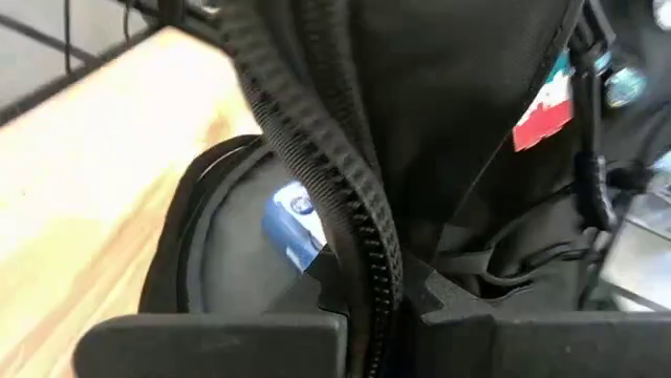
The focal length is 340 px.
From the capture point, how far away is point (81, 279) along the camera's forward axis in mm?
289

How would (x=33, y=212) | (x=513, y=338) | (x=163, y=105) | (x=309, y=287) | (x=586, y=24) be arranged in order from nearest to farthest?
(x=513, y=338), (x=309, y=287), (x=586, y=24), (x=33, y=212), (x=163, y=105)

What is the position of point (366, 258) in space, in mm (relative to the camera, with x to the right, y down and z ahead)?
(6, 14, 69)

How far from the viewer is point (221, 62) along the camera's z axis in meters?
0.543

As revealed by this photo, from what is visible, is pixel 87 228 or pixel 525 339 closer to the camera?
pixel 525 339

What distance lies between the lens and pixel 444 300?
6.3cm

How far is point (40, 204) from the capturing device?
31.6cm

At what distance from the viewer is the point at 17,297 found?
266mm

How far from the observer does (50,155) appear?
0.349m

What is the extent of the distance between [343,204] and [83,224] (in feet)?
1.141

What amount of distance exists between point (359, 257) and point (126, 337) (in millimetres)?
44

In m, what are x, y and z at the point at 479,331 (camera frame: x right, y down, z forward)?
(0.016, 0.016, 0.038)

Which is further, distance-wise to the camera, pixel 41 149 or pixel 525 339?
pixel 41 149

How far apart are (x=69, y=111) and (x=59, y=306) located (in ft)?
0.767

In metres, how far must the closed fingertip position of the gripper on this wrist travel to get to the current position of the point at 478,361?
0.072

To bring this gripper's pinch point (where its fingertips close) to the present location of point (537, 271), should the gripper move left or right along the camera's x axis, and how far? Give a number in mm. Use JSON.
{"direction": "right", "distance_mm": 150}

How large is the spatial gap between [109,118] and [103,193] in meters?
0.113

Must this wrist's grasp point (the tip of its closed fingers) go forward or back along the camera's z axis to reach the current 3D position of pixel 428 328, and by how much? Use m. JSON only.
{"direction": "back", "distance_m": 0.057}

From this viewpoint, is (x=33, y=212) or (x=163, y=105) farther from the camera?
(x=163, y=105)

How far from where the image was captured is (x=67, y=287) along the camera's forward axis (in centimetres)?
28.2

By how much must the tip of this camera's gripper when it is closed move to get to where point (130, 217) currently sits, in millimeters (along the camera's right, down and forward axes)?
(-214, 9, 228)

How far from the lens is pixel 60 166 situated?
1.132 feet

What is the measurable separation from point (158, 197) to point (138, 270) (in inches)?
3.28

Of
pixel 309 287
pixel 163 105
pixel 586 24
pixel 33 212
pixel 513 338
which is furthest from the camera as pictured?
pixel 163 105

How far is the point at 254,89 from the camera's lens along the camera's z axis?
63 millimetres

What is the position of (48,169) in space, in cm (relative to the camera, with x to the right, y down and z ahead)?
(-28.8, -2.1, 33.9)
